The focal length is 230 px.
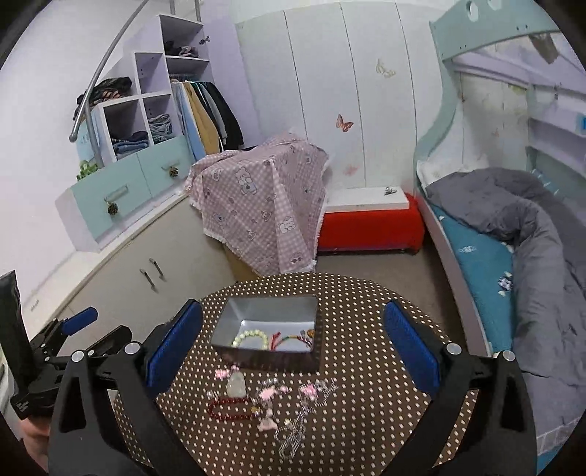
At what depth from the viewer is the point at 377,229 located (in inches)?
53.98

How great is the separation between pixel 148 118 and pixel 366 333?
130.5 centimetres

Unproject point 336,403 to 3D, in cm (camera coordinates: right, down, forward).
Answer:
(5.7, 20.7, 22.6)

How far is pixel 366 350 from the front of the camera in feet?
0.928

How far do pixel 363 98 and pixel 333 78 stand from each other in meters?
0.246

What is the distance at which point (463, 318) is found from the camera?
65.0 centimetres

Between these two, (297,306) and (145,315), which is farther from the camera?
(145,315)

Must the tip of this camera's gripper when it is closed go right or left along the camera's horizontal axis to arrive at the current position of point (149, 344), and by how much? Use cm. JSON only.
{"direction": "left", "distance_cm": 5.7}

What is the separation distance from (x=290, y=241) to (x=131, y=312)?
2.452ft

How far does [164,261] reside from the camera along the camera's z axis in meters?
0.881

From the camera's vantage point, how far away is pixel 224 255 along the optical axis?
1.323 meters

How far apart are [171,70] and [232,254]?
51.42 inches

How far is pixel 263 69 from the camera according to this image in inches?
49.40

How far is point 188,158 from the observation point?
3.652ft

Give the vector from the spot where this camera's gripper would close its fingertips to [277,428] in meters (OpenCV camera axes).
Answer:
(-0.019, 0.198, 0.077)

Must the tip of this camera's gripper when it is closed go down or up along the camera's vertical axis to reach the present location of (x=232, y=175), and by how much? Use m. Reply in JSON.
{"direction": "up", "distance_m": 0.331}

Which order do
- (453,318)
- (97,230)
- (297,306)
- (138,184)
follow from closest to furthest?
(297,306) < (97,230) < (138,184) < (453,318)

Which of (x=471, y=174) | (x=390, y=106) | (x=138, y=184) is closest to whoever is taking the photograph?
(x=138, y=184)

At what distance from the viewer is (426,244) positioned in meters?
1.461

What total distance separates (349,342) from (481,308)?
59.7cm

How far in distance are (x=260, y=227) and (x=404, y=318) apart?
1.019m

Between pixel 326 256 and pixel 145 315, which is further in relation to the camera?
pixel 326 256

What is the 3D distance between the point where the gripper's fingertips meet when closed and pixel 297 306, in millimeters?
209

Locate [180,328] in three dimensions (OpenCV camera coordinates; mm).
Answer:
(-49, 40, 86)

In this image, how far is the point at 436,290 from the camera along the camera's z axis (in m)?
1.112

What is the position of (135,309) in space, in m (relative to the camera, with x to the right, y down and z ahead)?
(-0.611, 0.278, 0.699)

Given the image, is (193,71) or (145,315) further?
(193,71)
